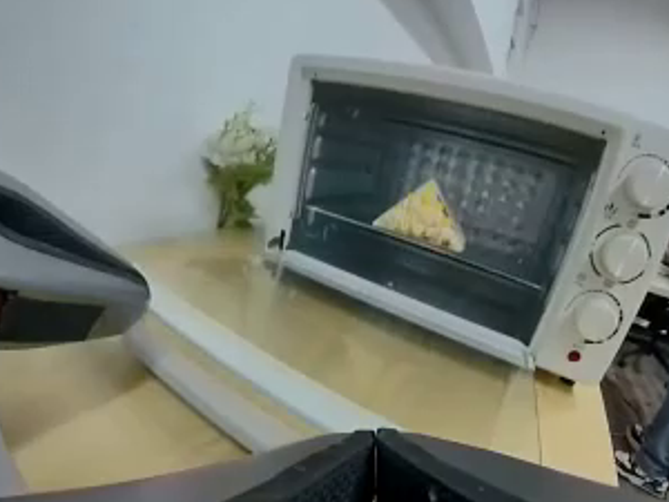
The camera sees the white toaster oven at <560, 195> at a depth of 30.1 cm.
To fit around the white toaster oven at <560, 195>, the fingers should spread 25.4 cm.
